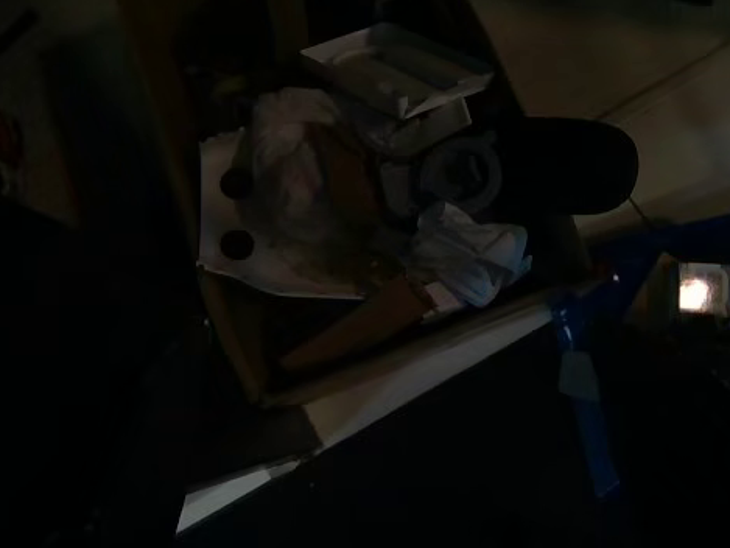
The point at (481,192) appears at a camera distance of 48 cm.
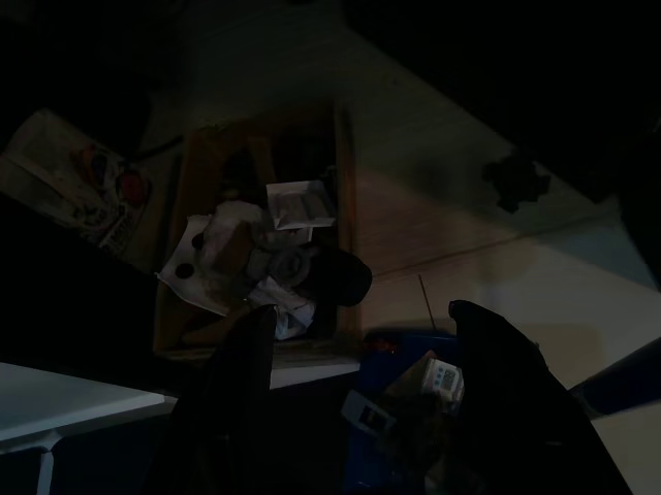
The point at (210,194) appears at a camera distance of 82 cm.
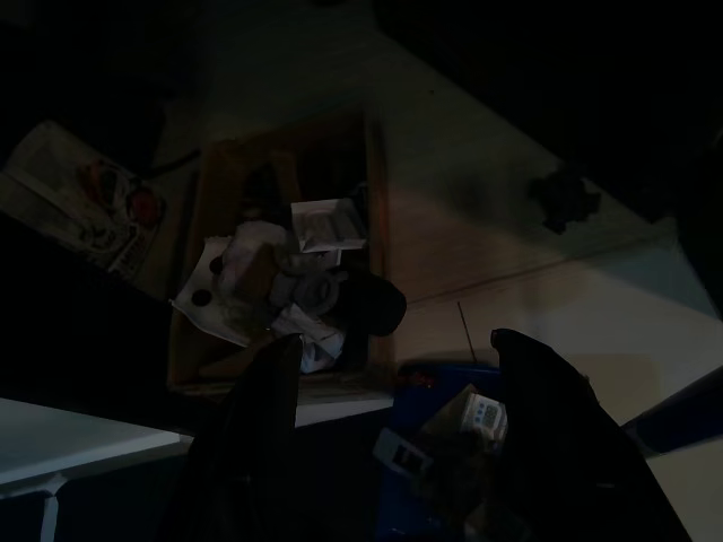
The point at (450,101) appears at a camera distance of 89 cm.
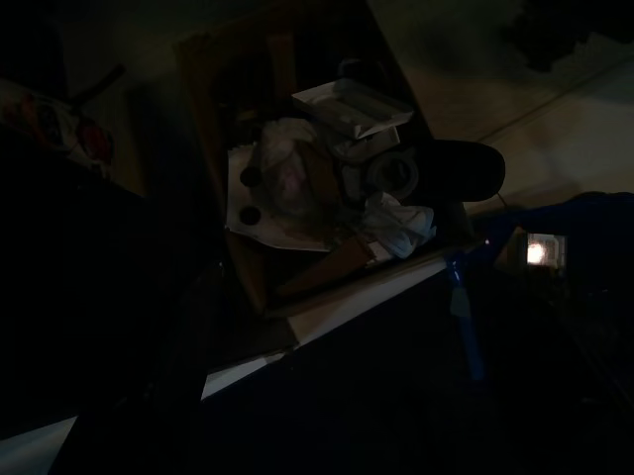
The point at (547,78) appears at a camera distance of 65 cm.
